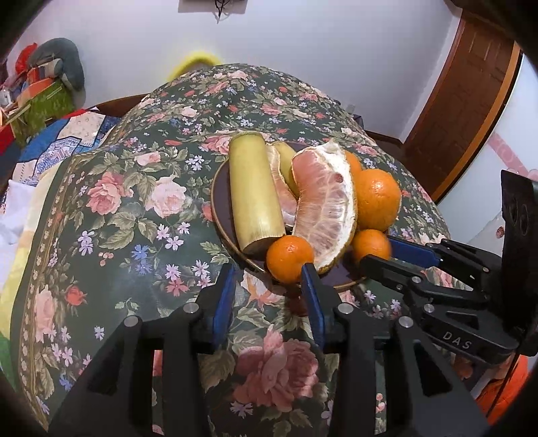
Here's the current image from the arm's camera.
Is the yellow cylinder at (258, 222) small enough across to fit a 50 millimetres opening? Write 1 for yes and 0 for no. -> 1
Say how far the peeled pomelo wedge at (325, 216) is from the yellow cylinder at (258, 222). -> 53 millimetres
Find the distance between the peeled pomelo wedge at (325, 216) and the camera. -> 156 millimetres
